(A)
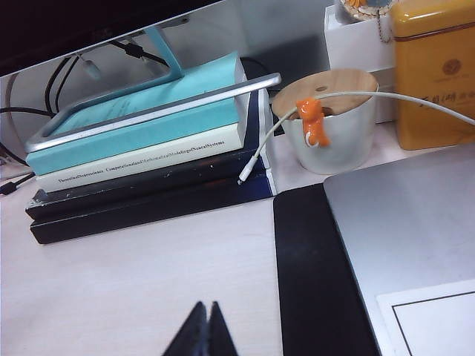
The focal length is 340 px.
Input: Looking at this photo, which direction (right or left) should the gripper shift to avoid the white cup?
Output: Left.
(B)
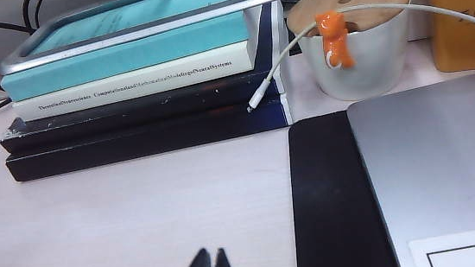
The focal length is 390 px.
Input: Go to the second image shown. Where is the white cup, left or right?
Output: Right.
